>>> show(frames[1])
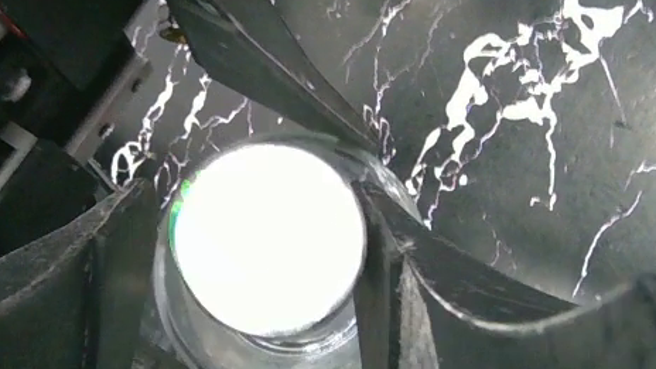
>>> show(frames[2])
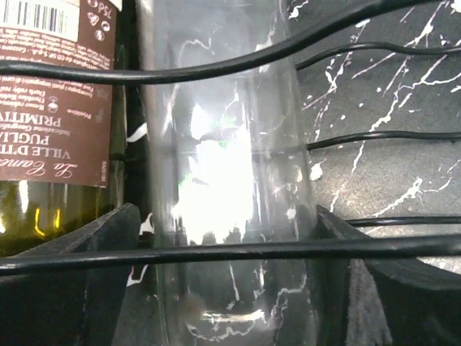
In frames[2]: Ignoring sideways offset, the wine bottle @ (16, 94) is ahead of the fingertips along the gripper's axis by 15 mm.
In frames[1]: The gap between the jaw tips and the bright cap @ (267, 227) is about 34 mm.
